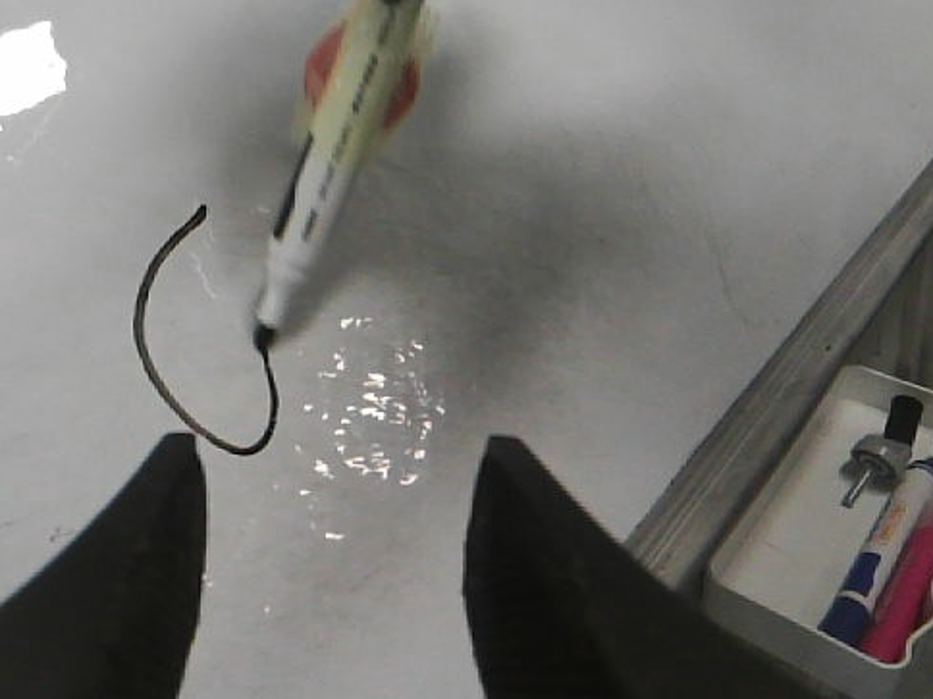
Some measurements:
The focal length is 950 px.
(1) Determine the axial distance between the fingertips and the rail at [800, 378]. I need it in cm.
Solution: 20.3 cm.
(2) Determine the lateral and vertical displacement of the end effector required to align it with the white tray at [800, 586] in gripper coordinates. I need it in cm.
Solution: Right 22.5 cm, then down 24.8 cm.
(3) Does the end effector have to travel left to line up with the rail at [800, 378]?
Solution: No.
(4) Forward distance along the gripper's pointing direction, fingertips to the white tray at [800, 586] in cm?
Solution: 27.0 cm.
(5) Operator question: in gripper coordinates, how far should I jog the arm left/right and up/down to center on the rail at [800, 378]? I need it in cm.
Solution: Right 16.9 cm, then down 9.8 cm.
